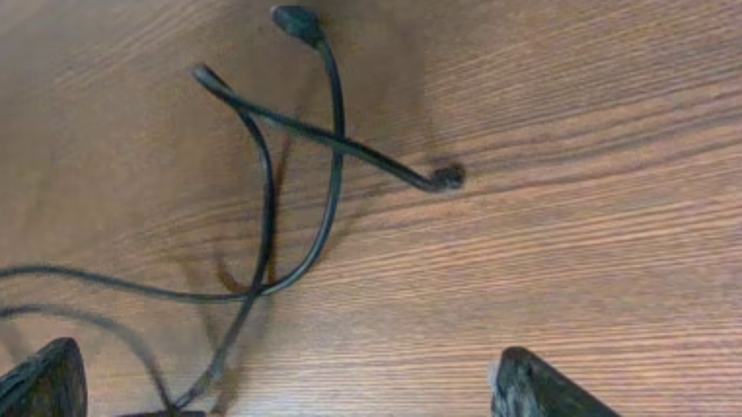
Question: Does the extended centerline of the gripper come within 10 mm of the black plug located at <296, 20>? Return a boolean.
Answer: False

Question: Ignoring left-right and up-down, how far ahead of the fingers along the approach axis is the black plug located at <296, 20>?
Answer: 312 mm

